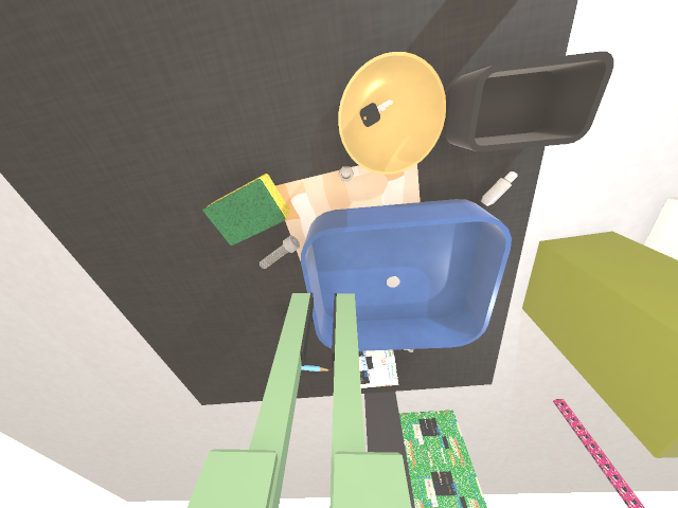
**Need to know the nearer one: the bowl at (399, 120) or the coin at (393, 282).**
The bowl is closer to the camera.

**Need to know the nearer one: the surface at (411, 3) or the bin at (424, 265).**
The surface at (411, 3) is closer to the camera.

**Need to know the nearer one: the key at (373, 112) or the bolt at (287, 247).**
The key is closer to the camera.

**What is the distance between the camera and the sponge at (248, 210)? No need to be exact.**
About 0.34 metres.

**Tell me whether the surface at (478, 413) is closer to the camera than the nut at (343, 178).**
No

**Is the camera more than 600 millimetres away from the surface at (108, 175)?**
No

